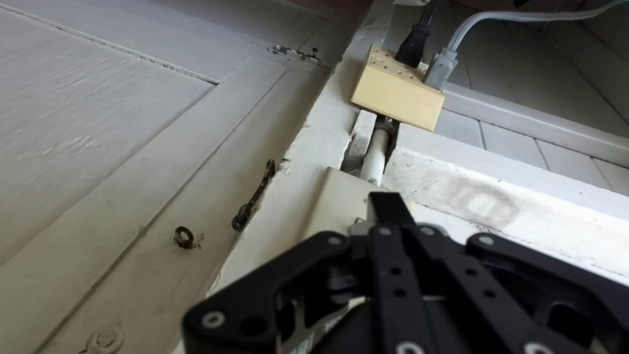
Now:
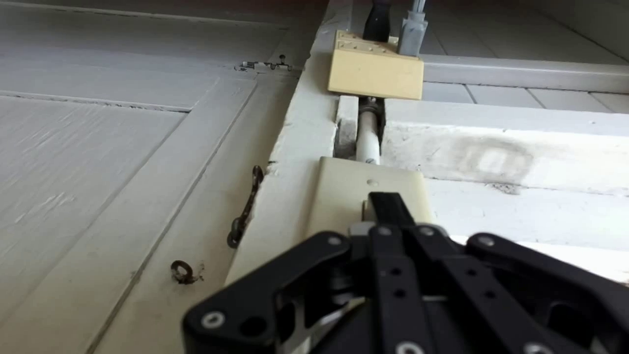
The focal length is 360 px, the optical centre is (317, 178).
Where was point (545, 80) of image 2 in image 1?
[554, 135]
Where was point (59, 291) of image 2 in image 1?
[75, 228]
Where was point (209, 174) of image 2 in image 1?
[224, 150]
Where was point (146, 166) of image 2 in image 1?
[168, 129]
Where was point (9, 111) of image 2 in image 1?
[49, 42]
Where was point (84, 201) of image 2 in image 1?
[107, 149]
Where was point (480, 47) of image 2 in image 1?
[504, 86]
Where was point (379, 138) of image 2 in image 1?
[386, 159]
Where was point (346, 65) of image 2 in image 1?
[373, 82]
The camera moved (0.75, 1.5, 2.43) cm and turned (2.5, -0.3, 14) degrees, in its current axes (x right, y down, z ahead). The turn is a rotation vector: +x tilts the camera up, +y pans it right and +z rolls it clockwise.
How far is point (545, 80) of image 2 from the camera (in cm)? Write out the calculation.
In image 1: (554, 135)
Lens distortion: small
Corrected for the turn = (554, 135) rotated by (-2.5, 0.3, -14) degrees = (539, 95)
Shift in y = 95 − 80 = 15 px
Pixels from centre = 95 − 178 = -83 px
Depth = (focal length × move down − pixels from centre × move ahead) ÷ shift = (360 × 1.5 − (-83) × 2.43) ÷ 15 = (540 − (-201.69)) ÷ 15 = 741.69 ÷ 15 = 49.4 cm
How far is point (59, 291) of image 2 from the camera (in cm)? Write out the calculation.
In image 1: (75, 228)
Lens distortion: small
Corrected for the turn = (75, 228) rotated by (-2.5, 0.3, -14) degrees = (96, 301)
Shift in x = 96 − 59 = 37 px
Pixels from centre = 96 − 317 = -221 px
Depth = (focal length × move right − pixels from centre × move ahead) ÷ shift = (360 × 0.75 − (-221) × 2.43) ÷ 37 = (270 − (-537.03)) ÷ 37 = 807.03 ÷ 37 = 21.8 cm
